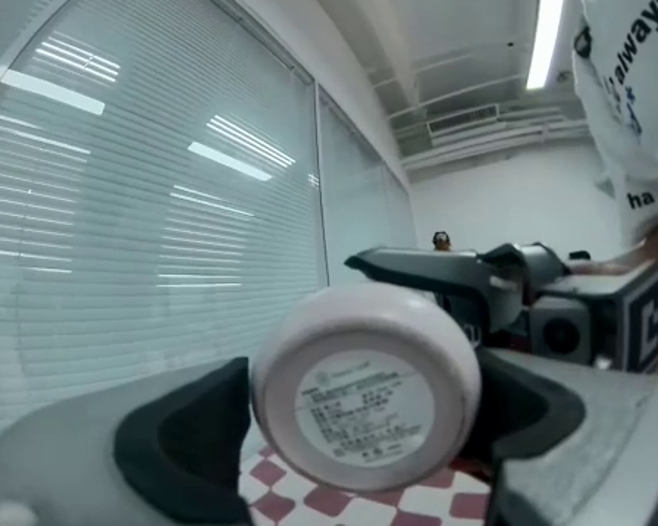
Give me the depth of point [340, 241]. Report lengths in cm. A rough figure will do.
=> 106 centimeters or so.
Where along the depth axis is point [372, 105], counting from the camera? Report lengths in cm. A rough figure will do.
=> The camera is 195 centimeters from point [372, 105].
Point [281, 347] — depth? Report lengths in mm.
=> Its depth is about 88 millimeters.
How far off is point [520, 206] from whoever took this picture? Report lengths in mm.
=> I'd estimate 2149 millimeters.
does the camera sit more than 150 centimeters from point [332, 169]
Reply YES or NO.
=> NO
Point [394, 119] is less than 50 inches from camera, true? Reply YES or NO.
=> NO
